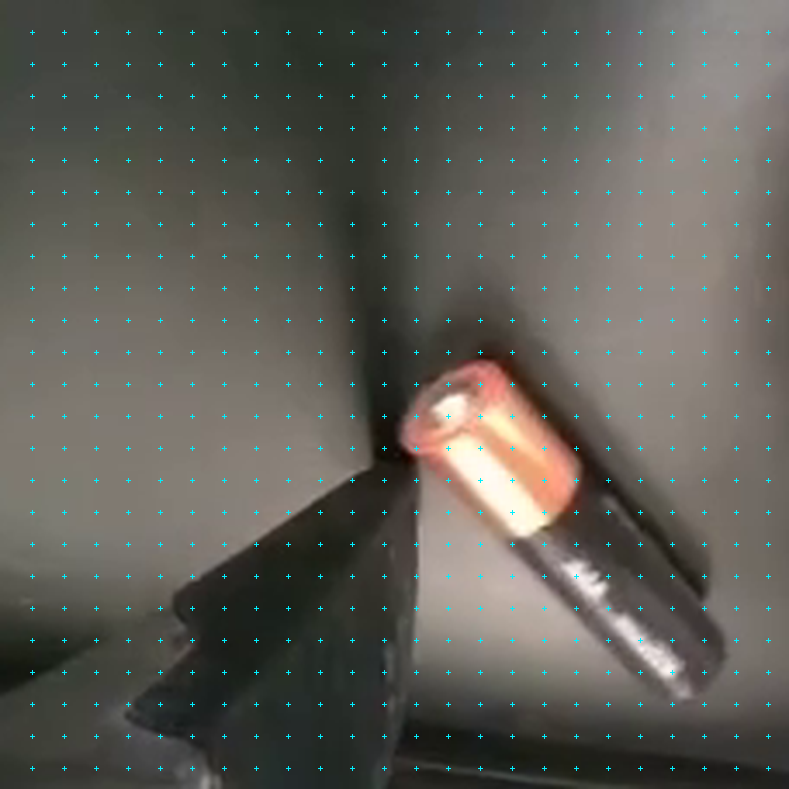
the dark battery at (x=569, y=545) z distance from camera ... 4 inches
